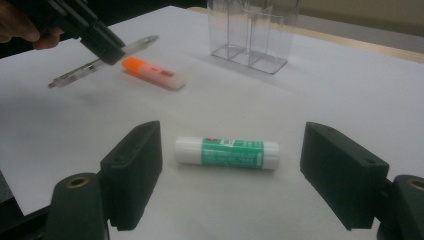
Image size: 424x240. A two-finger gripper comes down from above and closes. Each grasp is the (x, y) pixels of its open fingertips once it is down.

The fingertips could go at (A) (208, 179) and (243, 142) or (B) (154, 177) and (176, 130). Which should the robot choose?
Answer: A

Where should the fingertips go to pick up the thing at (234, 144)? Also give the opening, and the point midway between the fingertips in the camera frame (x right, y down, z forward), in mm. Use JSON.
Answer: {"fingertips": [[223, 190], [227, 135]], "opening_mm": 65, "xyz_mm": [14, 39, 211]}

